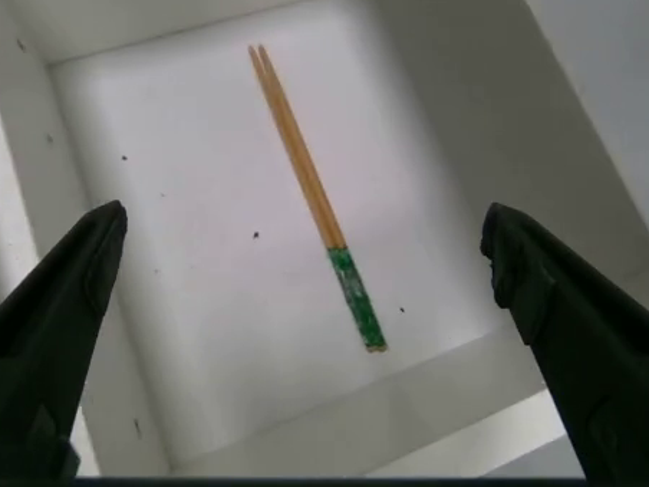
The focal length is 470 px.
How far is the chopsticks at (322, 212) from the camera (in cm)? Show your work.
Actual size ≈ 24.4 cm
Endpoints: (255, 46), (378, 351)
Apparent size = √((378 - 255)² + (351 - 46)²) = 329 px
Distance = focal length · actual size / apparent size = 470 · 24.4 / 329 = 34.9 cm
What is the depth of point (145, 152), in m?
0.332
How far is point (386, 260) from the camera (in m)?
0.331
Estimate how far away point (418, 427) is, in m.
0.201
